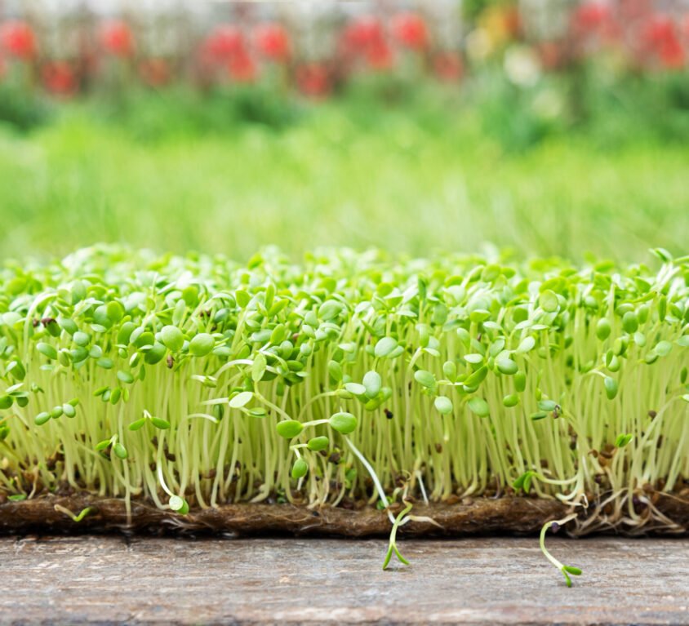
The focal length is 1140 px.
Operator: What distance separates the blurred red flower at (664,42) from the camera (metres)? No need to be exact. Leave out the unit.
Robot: 1.29
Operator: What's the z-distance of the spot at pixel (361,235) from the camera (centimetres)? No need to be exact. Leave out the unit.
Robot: 82
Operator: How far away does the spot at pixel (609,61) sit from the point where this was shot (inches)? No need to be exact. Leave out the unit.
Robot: 51
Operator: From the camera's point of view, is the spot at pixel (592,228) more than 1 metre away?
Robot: No
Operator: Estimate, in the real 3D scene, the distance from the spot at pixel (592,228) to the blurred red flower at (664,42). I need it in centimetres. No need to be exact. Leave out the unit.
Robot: 57
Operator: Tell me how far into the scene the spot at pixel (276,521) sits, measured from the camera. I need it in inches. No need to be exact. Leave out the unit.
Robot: 23
